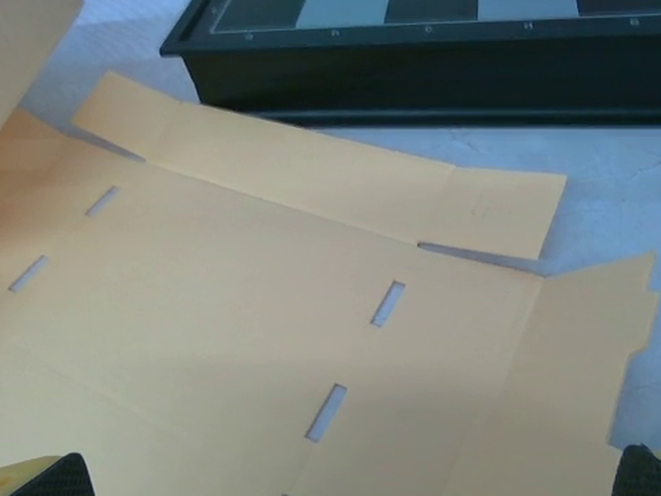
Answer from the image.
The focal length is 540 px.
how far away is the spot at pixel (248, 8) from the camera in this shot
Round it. approximately 26cm
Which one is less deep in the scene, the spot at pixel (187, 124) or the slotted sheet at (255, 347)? the slotted sheet at (255, 347)
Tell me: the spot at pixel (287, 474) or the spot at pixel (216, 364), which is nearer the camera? the spot at pixel (287, 474)
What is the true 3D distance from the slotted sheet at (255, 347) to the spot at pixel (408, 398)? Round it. approximately 6cm
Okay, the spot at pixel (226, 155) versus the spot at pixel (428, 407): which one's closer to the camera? the spot at pixel (428, 407)
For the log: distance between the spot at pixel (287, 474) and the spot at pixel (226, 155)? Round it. approximately 15cm
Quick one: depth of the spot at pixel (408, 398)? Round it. approximately 17cm
